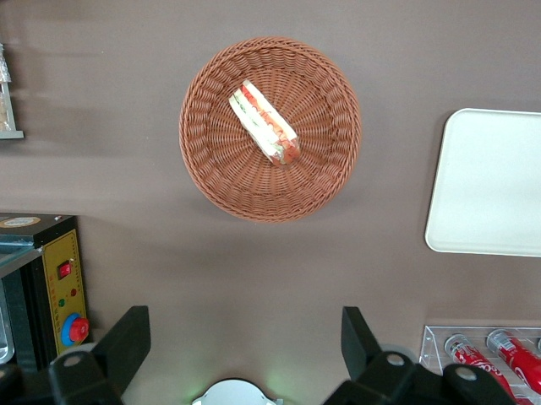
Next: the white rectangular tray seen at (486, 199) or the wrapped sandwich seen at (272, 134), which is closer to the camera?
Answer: The wrapped sandwich.
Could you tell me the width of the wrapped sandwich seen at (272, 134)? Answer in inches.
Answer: 2.0 in.
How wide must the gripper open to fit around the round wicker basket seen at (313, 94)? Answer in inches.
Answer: 11.4 in.
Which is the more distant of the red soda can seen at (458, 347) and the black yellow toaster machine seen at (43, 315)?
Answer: The red soda can.
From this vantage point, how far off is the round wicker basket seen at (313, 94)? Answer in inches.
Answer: 21.7 in.
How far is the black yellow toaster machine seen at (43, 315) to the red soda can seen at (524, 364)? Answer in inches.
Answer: 33.6 in.
